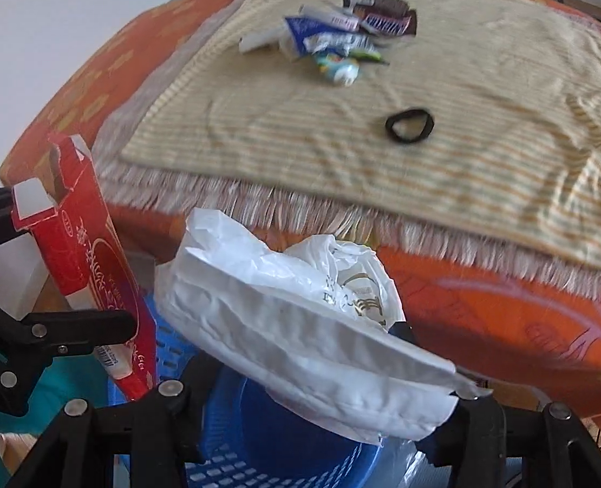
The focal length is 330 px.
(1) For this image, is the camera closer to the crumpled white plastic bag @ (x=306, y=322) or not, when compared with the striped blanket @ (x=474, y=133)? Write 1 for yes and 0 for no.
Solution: 1
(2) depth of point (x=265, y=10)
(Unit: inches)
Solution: 16.6 in
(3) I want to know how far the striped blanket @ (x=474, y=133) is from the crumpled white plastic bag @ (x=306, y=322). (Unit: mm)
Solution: 230 mm
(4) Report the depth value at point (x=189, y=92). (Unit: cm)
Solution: 34.4 cm
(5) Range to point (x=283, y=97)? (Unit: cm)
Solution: 29.3 cm
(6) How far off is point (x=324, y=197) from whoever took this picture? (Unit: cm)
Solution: 23.5 cm
